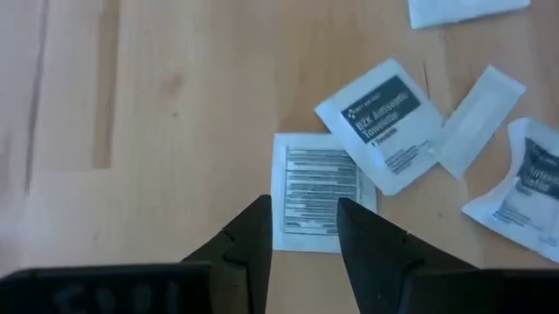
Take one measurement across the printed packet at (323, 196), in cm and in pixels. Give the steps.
Physical span: about 5.6 cm
Edges: (321, 251), (326, 135)
Span in pixels = sqrt((326 - 321)^2 + (251 - 135)^2) = 116 px
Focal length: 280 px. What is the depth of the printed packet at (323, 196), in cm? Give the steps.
Depth = focal length * physical span / span in pixels = 280 * 5.6 / 116 = 13.5 cm
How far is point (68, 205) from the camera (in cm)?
14.2
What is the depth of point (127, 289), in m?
0.036
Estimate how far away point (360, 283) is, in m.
0.083
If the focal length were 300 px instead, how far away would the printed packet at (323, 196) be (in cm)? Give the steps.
Depth = focal length * physical span / span in pixels = 300 * 5.6 / 116 = 14.5 cm
